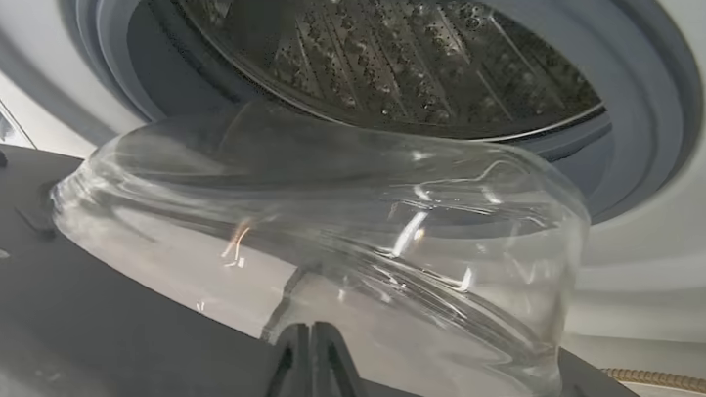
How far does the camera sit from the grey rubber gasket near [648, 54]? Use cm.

16.5 centimetres

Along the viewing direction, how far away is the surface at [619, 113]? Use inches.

7.6 inches

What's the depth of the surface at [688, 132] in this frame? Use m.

0.204 metres

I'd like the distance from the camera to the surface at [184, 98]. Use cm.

35.0 centimetres

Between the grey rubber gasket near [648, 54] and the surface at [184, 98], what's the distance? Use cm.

28.5 centimetres

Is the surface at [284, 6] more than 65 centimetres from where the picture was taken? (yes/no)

No

